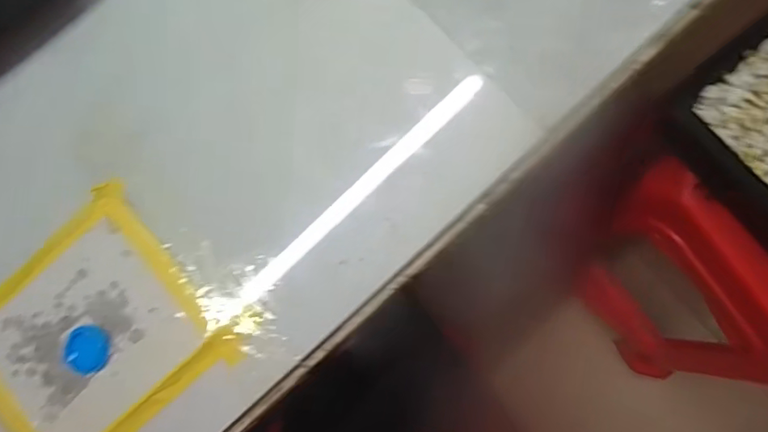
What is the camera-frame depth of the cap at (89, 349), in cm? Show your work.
Opposite edges: (87, 324), (87, 375)
Actual size across the line of sight ≈ 3.3 cm
Apparent size = 375 - 324 = 51 px
Focal length ≈ 550 px
Depth = focal length × actual size / apparent size = 550 × 3.3 / 51 = 35.6 cm
